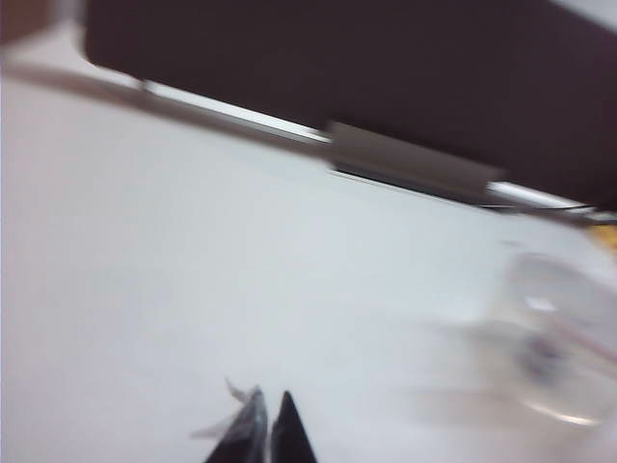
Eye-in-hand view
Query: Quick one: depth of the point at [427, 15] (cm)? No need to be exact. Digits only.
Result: 69
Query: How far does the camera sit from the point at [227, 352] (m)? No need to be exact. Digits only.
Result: 0.31
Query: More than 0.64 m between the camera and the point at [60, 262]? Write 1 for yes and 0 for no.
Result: 0
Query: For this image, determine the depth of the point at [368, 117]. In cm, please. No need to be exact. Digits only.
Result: 79
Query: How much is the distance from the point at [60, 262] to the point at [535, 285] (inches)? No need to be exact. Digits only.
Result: 17
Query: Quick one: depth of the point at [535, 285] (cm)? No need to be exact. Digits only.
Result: 46
